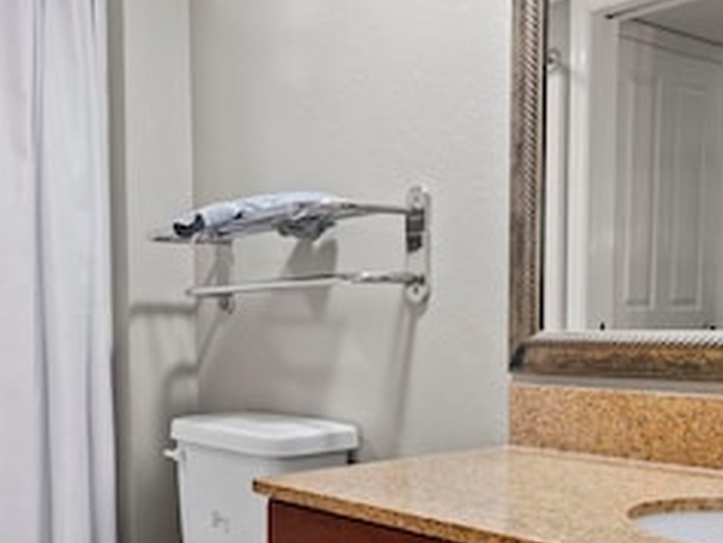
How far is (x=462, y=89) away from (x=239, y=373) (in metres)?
0.85

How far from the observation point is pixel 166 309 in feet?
7.45

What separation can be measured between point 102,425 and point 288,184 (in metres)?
0.71

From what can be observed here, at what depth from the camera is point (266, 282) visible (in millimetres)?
2095

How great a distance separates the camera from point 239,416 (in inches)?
81.3

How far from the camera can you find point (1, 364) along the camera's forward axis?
1994 millimetres

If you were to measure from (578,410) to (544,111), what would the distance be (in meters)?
0.49

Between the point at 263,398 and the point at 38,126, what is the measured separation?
817 mm

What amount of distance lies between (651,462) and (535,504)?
390mm

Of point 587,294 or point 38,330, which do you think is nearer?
point 587,294

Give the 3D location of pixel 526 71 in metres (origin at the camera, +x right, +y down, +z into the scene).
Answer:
(0.26, -0.32, 1.62)

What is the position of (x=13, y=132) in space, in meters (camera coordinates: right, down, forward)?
(-0.80, -0.31, 2.09)

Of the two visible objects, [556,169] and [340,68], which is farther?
[340,68]

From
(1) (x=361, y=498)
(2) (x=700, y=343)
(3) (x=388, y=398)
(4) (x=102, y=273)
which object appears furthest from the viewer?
(4) (x=102, y=273)

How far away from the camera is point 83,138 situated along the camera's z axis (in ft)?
7.16

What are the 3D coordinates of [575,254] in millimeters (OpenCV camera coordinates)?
(336, -18, 1560)

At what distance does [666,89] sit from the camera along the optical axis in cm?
148

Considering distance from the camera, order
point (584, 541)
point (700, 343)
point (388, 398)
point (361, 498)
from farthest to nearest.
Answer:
point (388, 398) → point (700, 343) → point (361, 498) → point (584, 541)

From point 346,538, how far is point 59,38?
151 centimetres

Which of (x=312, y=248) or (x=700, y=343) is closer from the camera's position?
(x=700, y=343)

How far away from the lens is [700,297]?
1.42 metres

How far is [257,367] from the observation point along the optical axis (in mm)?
2128

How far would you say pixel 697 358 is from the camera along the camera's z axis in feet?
4.58
